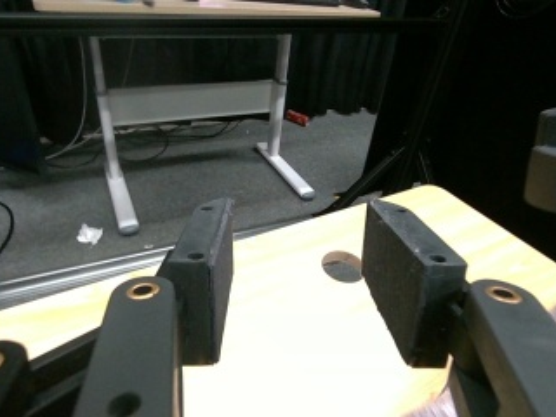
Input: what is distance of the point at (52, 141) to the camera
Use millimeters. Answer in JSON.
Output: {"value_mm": 1749}
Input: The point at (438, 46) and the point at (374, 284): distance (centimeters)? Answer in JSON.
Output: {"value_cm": 139.9}
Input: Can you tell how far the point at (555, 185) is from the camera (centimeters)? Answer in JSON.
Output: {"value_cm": 14.2}
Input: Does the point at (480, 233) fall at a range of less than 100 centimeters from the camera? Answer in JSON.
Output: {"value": true}
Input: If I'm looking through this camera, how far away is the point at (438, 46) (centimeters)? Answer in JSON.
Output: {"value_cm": 127.8}
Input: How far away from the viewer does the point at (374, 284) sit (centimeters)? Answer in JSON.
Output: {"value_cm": 10.3}
